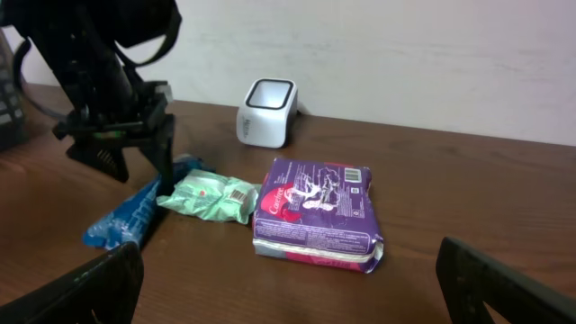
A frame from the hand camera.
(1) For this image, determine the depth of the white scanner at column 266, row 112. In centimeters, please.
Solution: Roughly 47.7 cm from the viewpoint.
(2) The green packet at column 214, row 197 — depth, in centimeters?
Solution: Roughly 33.8 cm.
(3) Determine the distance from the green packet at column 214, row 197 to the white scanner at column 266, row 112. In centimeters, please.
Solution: 19.2 cm
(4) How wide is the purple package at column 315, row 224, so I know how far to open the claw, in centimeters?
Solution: Around 11.4 cm across.
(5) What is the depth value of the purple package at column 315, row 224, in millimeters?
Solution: The depth is 271 mm.
